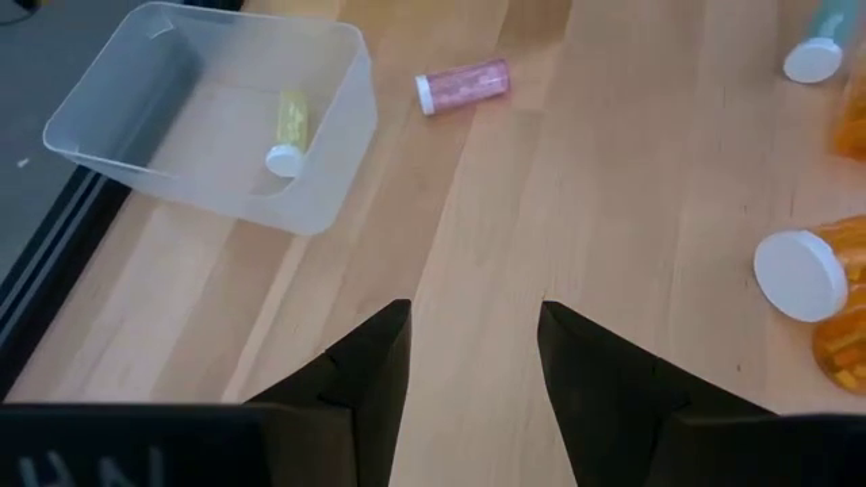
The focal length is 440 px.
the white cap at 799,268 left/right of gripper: right
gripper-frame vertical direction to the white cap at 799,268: down
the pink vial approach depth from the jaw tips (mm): 224
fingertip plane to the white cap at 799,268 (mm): 98
